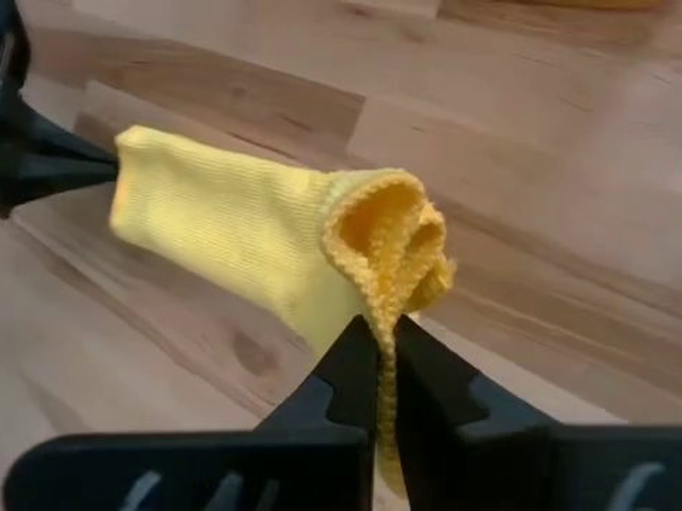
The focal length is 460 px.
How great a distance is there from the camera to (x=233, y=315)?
269 millimetres

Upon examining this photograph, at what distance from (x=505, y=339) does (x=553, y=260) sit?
3.9 centimetres

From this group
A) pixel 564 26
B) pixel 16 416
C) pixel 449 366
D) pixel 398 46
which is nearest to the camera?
pixel 449 366

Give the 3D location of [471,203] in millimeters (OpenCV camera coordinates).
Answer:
(59, -23, 210)

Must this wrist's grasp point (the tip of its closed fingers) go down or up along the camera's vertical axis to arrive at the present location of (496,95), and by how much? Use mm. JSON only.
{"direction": "up", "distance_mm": 91}

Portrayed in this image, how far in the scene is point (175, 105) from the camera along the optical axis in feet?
0.986

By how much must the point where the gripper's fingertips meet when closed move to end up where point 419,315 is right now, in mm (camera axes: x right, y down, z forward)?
(27, 9, 109)

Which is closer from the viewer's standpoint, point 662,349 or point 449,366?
point 449,366

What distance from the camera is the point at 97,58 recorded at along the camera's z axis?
0.341 m

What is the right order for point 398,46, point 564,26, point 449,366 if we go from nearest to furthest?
point 449,366 → point 564,26 → point 398,46

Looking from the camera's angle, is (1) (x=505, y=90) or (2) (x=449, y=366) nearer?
(2) (x=449, y=366)

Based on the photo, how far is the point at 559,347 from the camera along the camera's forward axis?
7.48 inches

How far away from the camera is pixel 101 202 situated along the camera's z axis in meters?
0.330

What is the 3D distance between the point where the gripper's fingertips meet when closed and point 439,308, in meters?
0.111

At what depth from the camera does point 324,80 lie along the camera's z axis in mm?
248

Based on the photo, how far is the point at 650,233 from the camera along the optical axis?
178 mm

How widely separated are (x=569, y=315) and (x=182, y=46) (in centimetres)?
27.9

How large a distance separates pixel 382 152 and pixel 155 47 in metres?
0.191

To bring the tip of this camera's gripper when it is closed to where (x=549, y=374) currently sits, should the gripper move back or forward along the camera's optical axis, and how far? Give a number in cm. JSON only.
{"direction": "forward", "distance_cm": 8.2}

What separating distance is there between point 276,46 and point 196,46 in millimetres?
64

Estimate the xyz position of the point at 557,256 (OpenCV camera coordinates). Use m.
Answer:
(0.090, 0.000, 0.192)

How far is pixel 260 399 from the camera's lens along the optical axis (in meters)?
0.257

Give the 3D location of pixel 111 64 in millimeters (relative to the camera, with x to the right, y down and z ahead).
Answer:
(-167, -139, 333)

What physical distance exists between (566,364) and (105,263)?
0.295 m

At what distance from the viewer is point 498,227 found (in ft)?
0.668

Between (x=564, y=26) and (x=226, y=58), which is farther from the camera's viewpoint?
(x=226, y=58)

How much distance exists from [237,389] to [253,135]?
14.8cm
